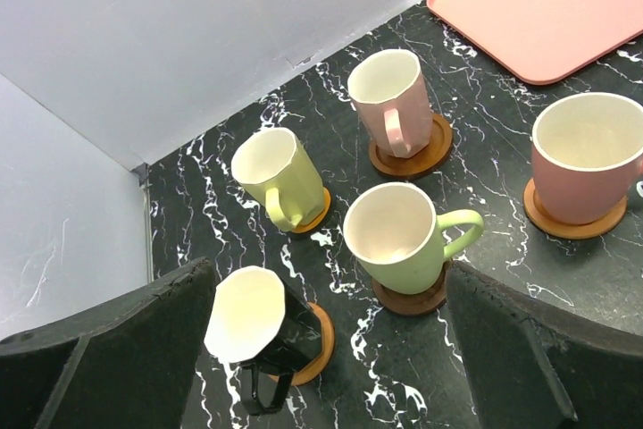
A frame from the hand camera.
| the pink cup @ (596, 127) fingertip range | 30.8 cm |
| forward distance from the gripper tips along the approach axis to the yellow-green cup @ (393, 227) | 15.2 cm |
| jaw tip to the coaster @ (406, 169) distance | 35.3 cm |
| the yellow-green cup @ (393, 227) lateral offset from jaws | right: 5.9 cm |
